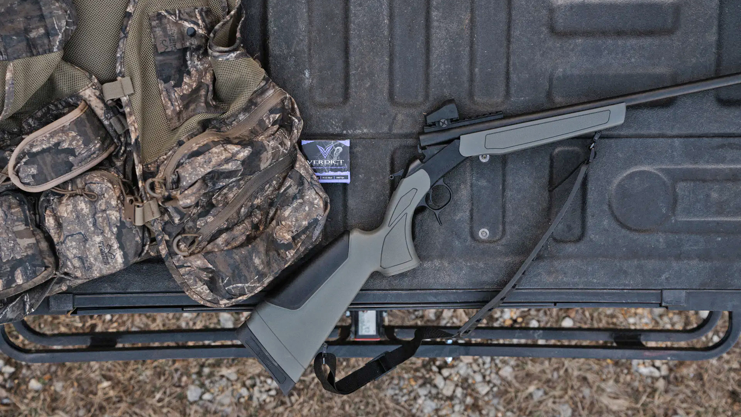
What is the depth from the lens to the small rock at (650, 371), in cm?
234.6
